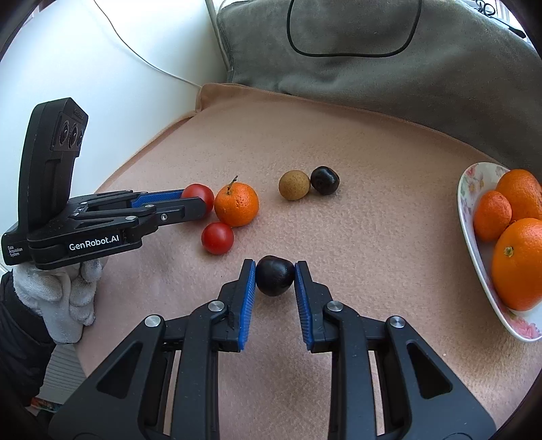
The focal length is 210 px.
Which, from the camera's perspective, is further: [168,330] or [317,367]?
[317,367]

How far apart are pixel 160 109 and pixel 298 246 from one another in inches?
13.51

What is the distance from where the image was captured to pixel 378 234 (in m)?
0.143

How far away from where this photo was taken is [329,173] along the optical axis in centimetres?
16.6

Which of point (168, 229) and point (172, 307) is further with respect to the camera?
point (168, 229)

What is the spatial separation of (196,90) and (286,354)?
0.431 metres

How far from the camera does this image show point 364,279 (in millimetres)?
125

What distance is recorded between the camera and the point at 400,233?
13.9 centimetres

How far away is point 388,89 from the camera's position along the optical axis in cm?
18.2

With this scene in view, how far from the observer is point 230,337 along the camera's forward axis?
2.56 inches

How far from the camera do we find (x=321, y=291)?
92 millimetres

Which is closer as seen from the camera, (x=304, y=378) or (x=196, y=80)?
(x=304, y=378)

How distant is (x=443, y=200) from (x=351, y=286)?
123 millimetres

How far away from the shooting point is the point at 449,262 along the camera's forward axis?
11.3cm

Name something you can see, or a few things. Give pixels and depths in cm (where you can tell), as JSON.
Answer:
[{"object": "brown round fruit", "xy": [294, 184], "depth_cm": 16.7}, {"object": "white bowl", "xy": [469, 217]}, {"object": "dark plum", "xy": [274, 276], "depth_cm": 11.5}]

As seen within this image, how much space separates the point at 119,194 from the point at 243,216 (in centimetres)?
12.6

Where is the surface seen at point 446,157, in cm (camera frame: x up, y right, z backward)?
(6.4, 19.5, -16.8)

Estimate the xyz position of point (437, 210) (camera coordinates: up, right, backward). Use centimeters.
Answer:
(0.3, 14.3, -14.1)
